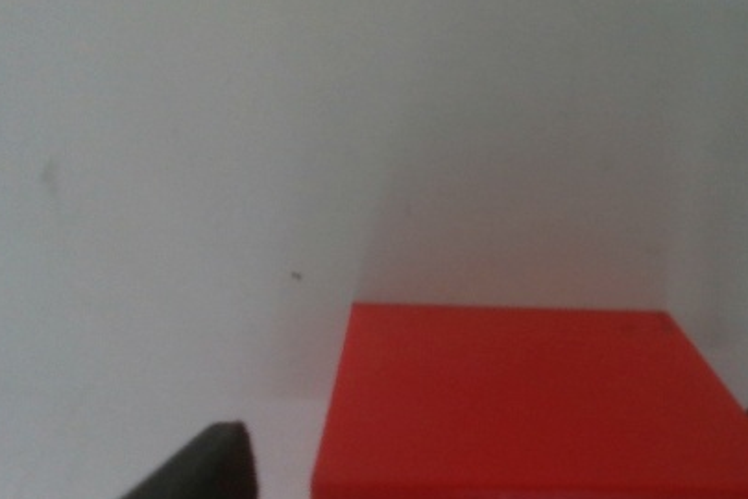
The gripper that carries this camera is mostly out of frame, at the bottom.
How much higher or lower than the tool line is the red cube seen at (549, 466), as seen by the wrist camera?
Up by 1.5 centimetres.
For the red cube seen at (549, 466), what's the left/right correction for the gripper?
Right by 0.4 centimetres.
